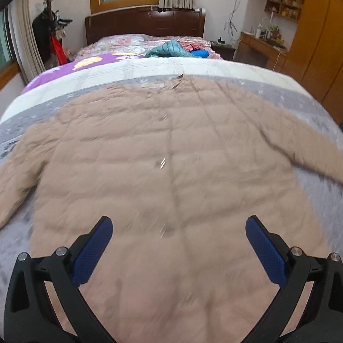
The range from the camera to the spot at pixel (x=81, y=56) is 145cm.
The actual distance between the spot at pixel (x=168, y=73) and the tan quilted coat near (x=172, y=168) is close to 37cm.
distance from the teal garment near (x=170, y=48) to the spot at pixel (x=273, y=263) is roughly 147cm
The spot at pixel (x=78, y=254) lies at roughly 6cm from the camera.
Between the teal garment near (x=170, y=48) and the spot at pixel (x=64, y=212), the one more in the foreground is the spot at pixel (x=64, y=212).
Of the spot at pixel (x=148, y=279) and the tan quilted coat near (x=172, y=168), the camera is closer to the spot at pixel (x=148, y=279).
